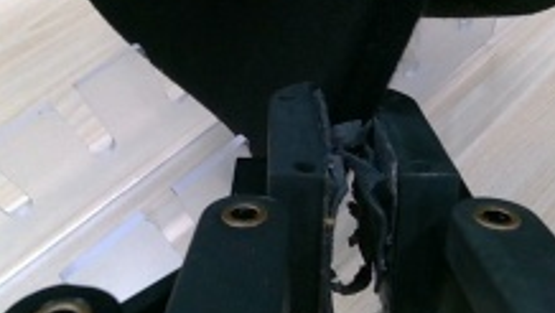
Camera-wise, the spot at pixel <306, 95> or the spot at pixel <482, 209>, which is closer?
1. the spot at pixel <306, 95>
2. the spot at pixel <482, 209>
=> 2
